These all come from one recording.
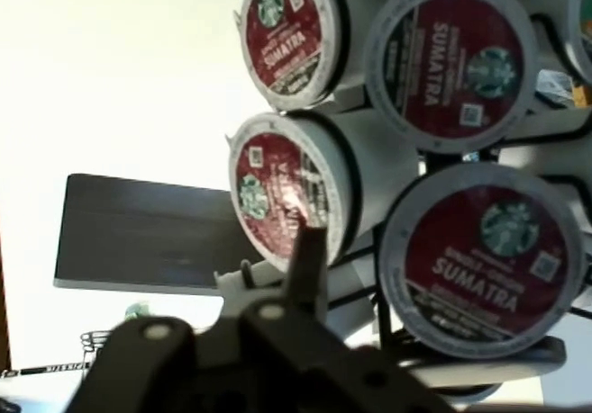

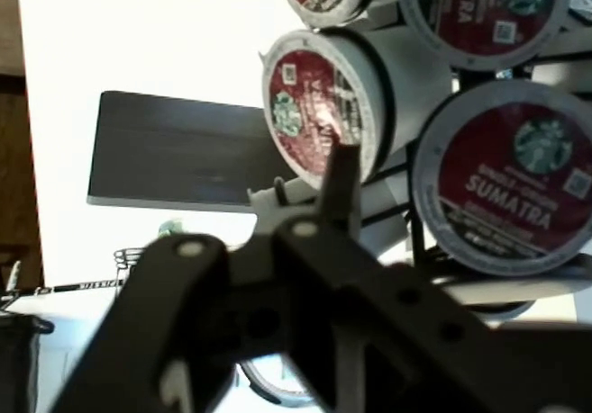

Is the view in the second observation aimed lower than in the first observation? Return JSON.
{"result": "yes"}
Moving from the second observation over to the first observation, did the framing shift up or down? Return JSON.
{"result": "up"}
